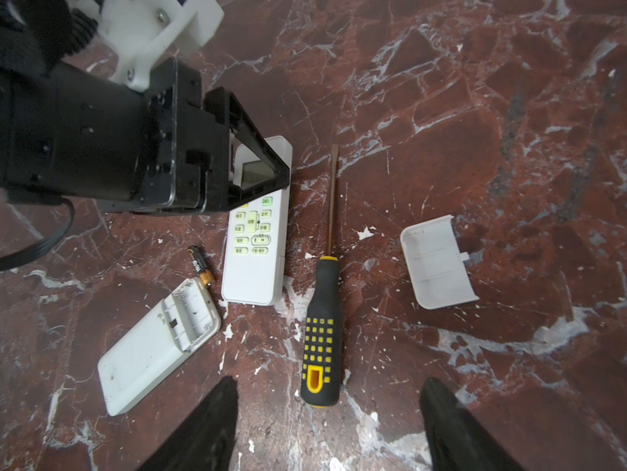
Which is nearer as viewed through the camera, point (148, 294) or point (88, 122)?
point (88, 122)

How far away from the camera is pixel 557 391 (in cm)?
14.6

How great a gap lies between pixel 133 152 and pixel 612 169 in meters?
0.280

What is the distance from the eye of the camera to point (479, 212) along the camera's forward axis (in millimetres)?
183

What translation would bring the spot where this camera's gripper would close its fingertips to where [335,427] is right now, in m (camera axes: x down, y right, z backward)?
(0.076, 0.012, -0.092)

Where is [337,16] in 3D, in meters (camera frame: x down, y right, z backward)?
(-0.210, 0.025, -0.272)

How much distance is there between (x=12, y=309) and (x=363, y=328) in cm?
45.3

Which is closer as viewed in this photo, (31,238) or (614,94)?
(614,94)

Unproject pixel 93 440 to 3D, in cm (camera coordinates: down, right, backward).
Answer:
(18.4, -21.0, -26.2)

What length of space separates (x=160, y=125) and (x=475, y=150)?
0.677 feet

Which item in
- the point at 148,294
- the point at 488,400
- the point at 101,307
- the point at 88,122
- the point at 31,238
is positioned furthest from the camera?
the point at 31,238

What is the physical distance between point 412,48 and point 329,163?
12.0 cm

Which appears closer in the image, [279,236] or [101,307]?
[279,236]

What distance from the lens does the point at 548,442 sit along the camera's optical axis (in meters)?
0.143

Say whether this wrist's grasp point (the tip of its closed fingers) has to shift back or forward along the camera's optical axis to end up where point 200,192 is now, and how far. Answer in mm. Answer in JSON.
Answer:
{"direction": "forward", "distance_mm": 44}

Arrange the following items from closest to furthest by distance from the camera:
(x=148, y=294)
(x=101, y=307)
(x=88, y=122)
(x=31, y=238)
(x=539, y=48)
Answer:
(x=88, y=122) < (x=539, y=48) < (x=148, y=294) < (x=101, y=307) < (x=31, y=238)

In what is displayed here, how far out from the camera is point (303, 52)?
0.278m

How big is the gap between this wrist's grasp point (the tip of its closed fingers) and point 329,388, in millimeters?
87

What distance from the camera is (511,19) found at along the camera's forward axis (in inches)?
8.09

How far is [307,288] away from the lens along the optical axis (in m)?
0.218

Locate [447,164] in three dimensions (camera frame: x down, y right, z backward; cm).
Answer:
(-5.1, 10.3, -19.8)

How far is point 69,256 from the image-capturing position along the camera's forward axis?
0.340 m

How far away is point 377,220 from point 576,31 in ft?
0.631

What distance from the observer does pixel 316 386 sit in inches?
6.73

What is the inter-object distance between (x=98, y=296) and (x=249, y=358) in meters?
0.204

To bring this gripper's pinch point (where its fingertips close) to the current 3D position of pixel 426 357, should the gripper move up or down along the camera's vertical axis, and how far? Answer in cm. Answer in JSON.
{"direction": "down", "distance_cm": 2.6}

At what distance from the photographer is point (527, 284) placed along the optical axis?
163 mm
